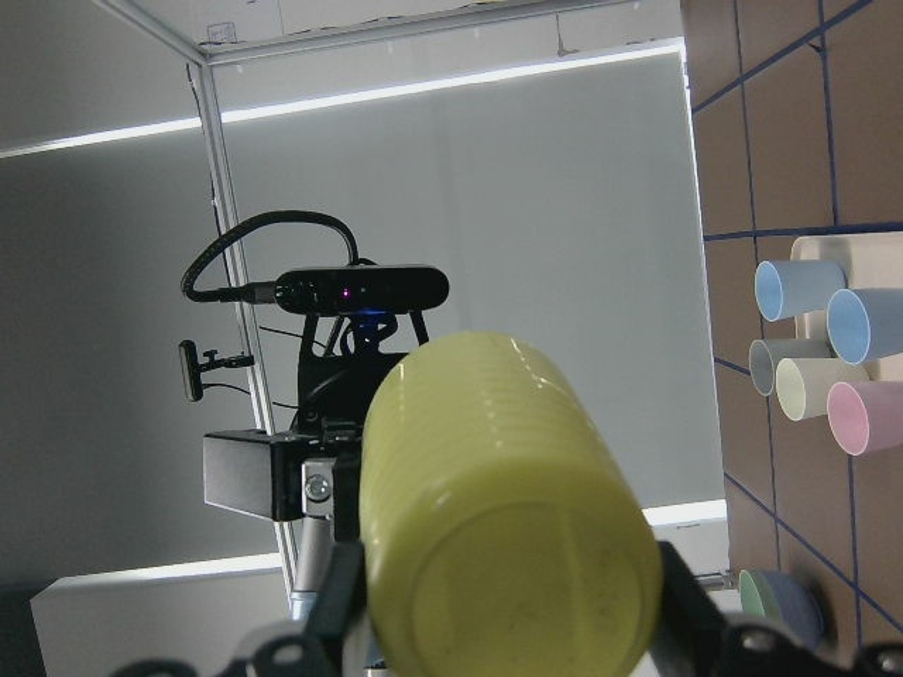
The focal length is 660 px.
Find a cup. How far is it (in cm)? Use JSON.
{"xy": [792, 288], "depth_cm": 78.6}
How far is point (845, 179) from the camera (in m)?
0.77
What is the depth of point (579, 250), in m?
2.18
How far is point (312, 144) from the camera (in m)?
2.19
